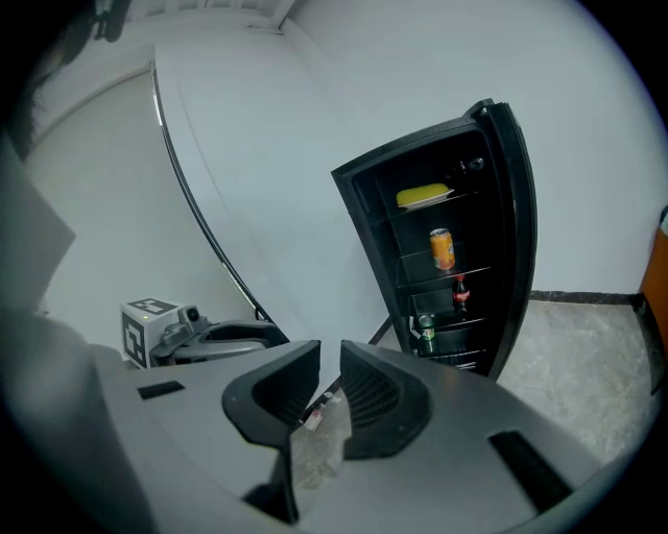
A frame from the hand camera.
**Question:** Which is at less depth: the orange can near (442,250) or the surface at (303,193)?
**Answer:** The orange can near (442,250) is closest.

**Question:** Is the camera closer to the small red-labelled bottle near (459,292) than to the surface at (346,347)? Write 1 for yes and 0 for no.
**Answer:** 0

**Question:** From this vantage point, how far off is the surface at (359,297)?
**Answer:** Approximately 95.6cm.

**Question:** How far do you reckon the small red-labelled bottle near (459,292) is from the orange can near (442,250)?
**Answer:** approx 18.9cm

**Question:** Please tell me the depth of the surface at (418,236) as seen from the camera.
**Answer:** Around 60.7cm.

